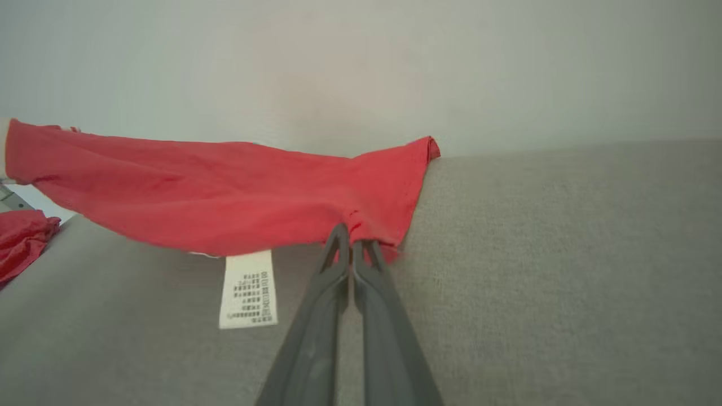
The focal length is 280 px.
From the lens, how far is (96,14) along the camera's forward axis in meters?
0.449

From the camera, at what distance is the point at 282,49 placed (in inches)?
16.44

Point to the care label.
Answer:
[249,290]

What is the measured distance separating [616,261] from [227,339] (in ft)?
0.891

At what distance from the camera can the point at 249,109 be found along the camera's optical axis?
0.498 metres

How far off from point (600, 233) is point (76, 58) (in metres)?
0.881

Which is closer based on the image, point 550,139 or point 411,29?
point 411,29

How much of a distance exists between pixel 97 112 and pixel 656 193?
3.087 feet

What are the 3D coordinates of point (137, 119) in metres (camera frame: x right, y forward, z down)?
(-0.488, 0.580, -0.229)

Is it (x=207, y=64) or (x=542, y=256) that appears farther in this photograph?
(x=207, y=64)

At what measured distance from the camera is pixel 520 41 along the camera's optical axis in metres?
0.335

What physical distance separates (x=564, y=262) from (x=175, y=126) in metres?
0.691

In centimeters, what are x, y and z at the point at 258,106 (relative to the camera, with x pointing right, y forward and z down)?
(-18.6, 49.1, -21.2)

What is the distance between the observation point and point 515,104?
0.383 m

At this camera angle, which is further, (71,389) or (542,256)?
(71,389)

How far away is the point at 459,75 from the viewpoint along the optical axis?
379mm

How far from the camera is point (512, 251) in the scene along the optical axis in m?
0.195

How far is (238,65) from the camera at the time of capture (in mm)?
451
